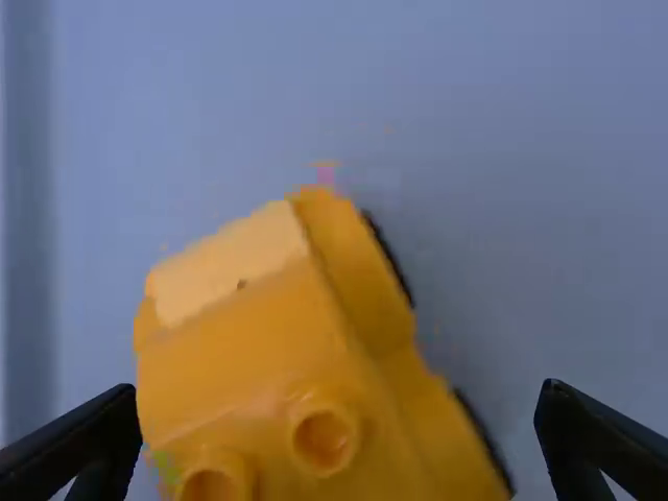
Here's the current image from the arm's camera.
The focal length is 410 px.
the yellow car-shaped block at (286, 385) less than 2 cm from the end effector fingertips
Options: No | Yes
No

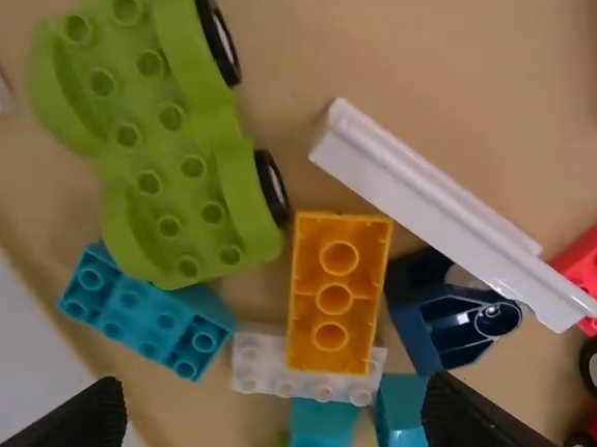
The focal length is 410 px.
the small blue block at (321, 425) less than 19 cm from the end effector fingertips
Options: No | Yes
Yes

